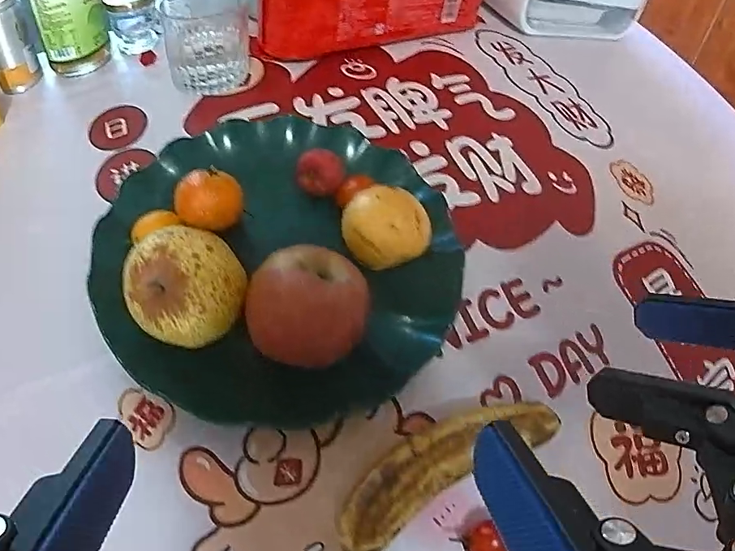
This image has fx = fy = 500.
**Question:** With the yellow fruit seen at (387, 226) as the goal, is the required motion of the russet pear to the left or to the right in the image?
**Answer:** Right.

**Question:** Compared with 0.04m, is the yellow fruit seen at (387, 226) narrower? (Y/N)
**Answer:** N.

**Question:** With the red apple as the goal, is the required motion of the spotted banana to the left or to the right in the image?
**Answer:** Left.

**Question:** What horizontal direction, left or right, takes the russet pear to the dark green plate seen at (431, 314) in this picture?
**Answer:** Right.

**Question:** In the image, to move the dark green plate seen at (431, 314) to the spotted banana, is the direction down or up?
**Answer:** Down.

